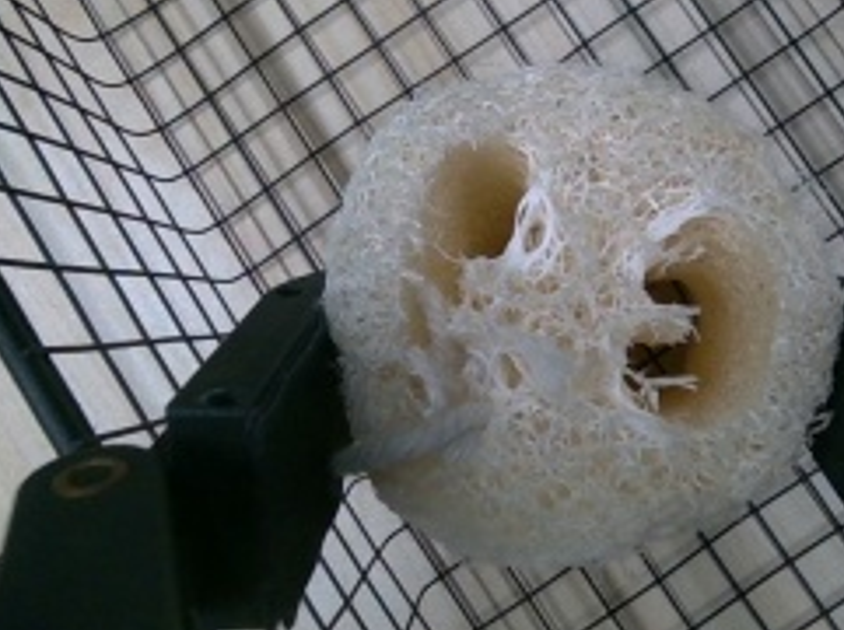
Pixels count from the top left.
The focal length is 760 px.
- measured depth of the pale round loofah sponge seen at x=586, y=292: 73 millimetres
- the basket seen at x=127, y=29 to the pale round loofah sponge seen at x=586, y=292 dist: 151 millimetres
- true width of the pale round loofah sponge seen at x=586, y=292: 53 millimetres
